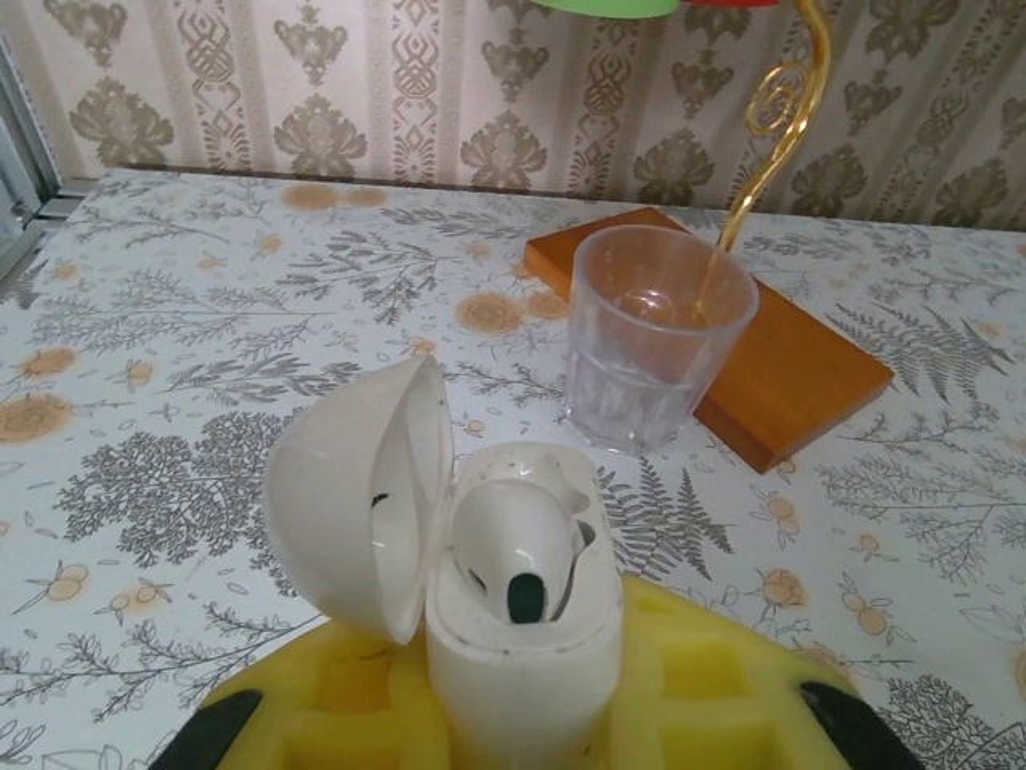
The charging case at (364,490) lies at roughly 5.6 centimeters from the camera.
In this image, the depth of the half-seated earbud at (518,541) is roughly 6.6 centimeters.
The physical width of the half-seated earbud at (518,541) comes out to 1.4 centimeters.
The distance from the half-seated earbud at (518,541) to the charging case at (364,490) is 1.8 centimeters.
